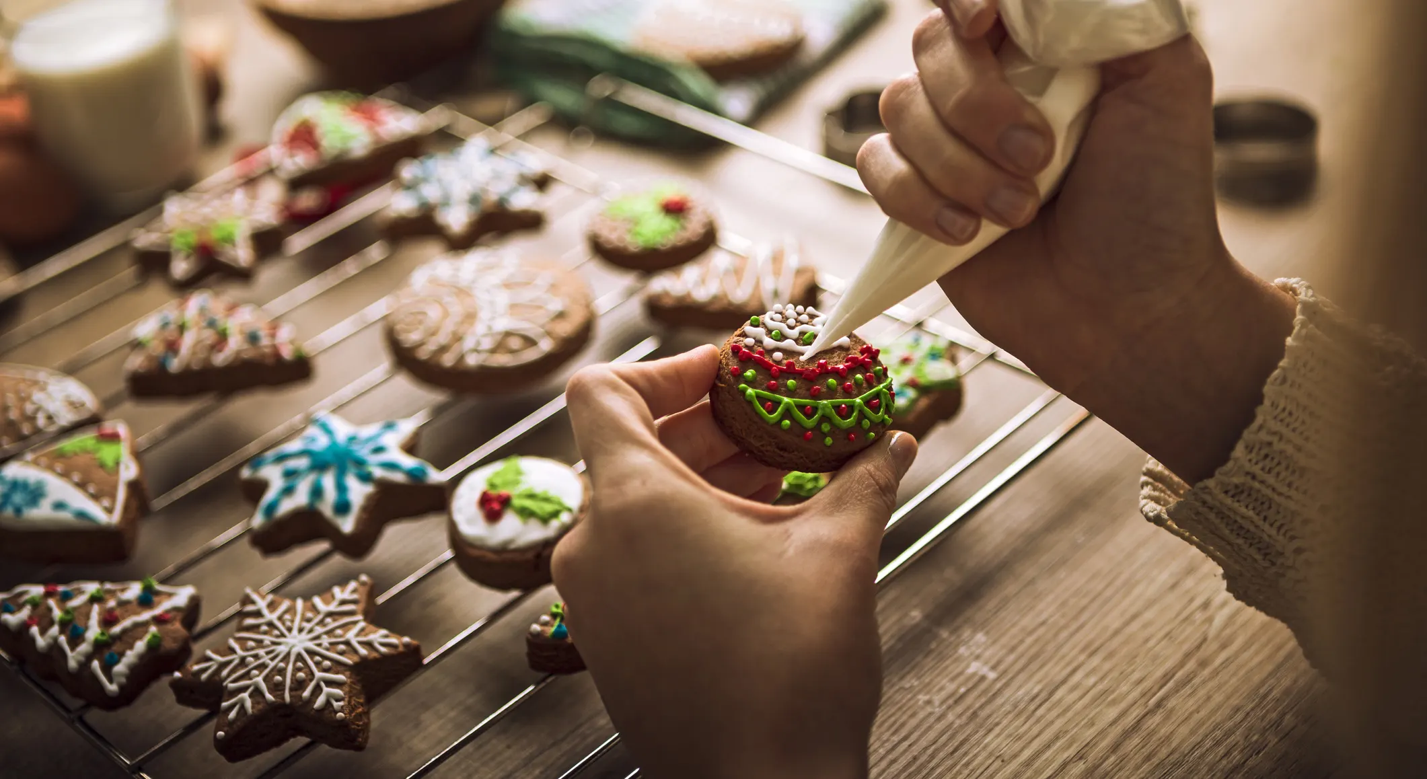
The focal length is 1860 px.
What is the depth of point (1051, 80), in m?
0.453
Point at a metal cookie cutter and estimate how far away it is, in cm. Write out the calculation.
Position in the image: (1265, 150)
Edges: (1222, 103), (1304, 196)
Span in the image = √((1304 − 1222)² + (196 − 103)²) = 124 px
Physical span ≈ 4.8 cm
Distance from the camera = focal length × physical span ÷ span in the image = 1860 × 4.8 ÷ 124 = 72.0 cm
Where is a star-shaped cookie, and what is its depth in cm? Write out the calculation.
Position in the image: (299, 671)
Edges: (184, 705), (404, 636)
Span in the image = √((404 − 184)² + (705 − 636)²) = 231 px
Physical span ≈ 6.4 cm
Distance from the camera = focal length × physical span ÷ span in the image = 1860 × 6.4 ÷ 231 = 51.5 cm
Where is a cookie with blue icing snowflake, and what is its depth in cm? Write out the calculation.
Position in the image: (338, 486)
Edges: (254, 502), (432, 467)
Span in the image = √((432 − 254)² + (502 − 467)²) = 181 px
Physical span ≈ 5.6 cm
Distance from the camera = focal length × physical span ÷ span in the image = 1860 × 5.6 ÷ 181 = 57.5 cm
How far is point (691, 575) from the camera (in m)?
0.435
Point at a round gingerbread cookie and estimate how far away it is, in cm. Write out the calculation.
Position in the image: (488, 320)
Edges: (387, 331), (593, 310)
Span in the image = √((593 − 387)² + (331 − 310)²) = 207 px
Physical span ≈ 7.1 cm
Distance from the camera = focal length × physical span ÷ span in the image = 1860 × 7.1 ÷ 207 = 63.8 cm
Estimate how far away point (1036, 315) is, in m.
0.509
